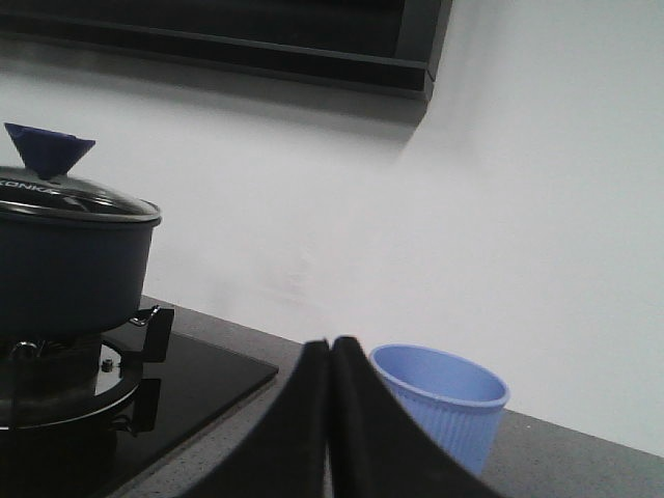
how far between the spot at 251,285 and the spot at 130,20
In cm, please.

35.1

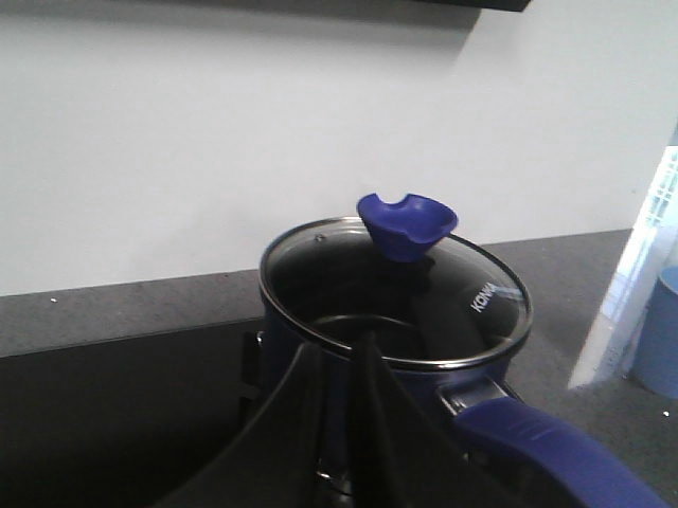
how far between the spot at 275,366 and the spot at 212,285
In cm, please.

26.6

